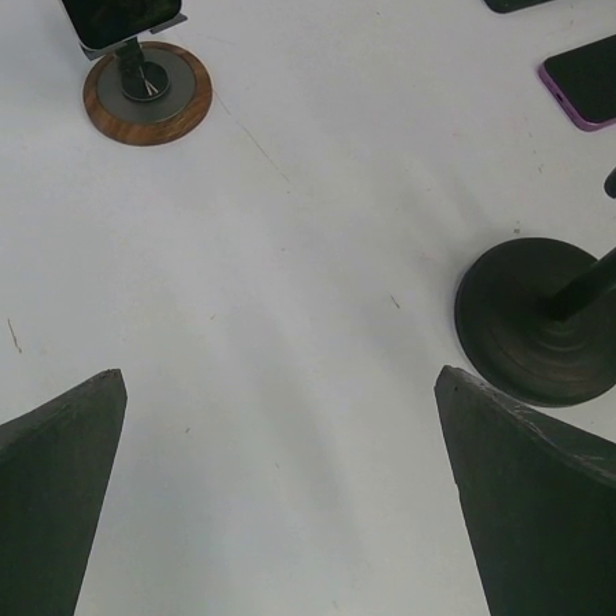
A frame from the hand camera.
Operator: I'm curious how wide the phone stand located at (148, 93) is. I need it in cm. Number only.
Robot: 9.1
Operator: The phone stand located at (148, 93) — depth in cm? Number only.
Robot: 38.0
